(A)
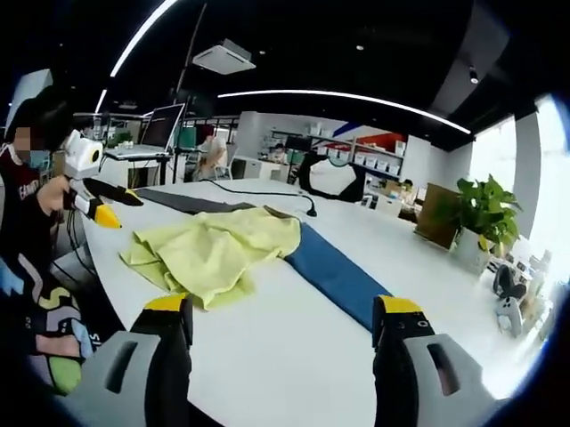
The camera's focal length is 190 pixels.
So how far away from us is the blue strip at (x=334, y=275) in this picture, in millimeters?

295mm.

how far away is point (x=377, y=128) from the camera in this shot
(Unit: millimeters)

4355mm.

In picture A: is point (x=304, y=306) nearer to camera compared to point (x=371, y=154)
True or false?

True.

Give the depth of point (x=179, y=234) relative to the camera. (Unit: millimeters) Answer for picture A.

291mm.

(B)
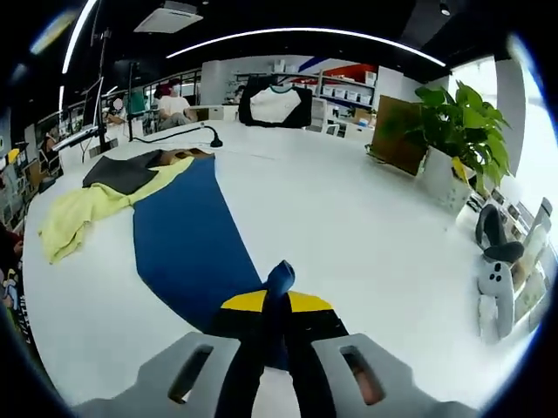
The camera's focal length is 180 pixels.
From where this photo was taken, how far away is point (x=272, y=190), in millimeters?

296mm.

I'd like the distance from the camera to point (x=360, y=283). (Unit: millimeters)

155mm.

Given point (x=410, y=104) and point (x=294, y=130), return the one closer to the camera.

Point (x=410, y=104).

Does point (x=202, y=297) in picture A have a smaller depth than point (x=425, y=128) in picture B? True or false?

True.

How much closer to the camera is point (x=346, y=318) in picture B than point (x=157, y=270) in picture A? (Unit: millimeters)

83mm.

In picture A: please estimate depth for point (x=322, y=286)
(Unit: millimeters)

263mm.

